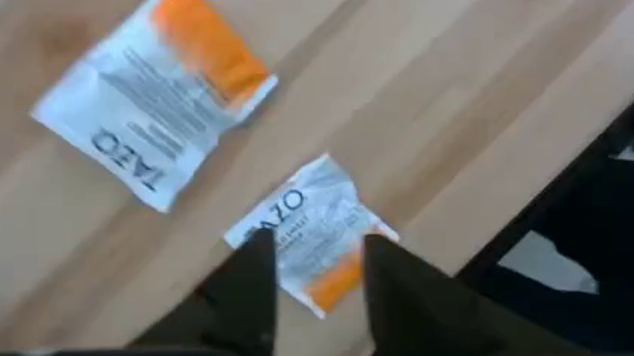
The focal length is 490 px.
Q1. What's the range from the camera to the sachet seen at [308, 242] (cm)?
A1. About 25.6 cm

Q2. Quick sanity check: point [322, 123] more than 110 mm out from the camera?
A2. Yes

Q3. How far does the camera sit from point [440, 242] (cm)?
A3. About 30.4 cm

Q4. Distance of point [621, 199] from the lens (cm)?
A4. About 36.2 cm

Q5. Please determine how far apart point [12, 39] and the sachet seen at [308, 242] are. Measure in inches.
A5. About 6.4 in

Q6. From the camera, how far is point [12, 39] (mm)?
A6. About 166 mm

